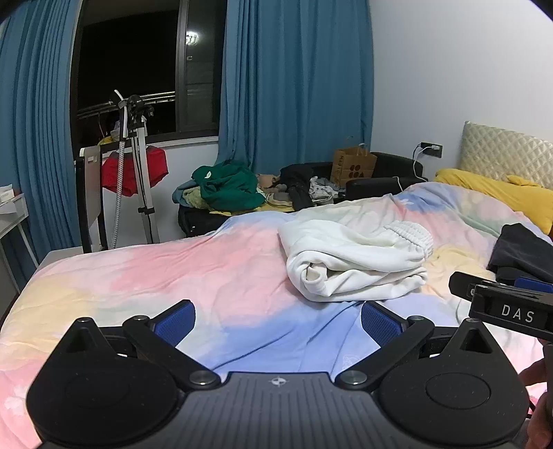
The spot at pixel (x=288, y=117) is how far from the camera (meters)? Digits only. 1.934
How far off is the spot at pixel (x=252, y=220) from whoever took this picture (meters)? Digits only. 0.841
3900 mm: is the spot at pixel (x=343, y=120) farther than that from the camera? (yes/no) No.
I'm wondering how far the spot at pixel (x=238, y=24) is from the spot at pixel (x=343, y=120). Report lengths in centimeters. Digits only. 124.9
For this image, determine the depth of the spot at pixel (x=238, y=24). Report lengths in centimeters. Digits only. 140.6
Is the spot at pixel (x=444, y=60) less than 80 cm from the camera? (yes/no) No.
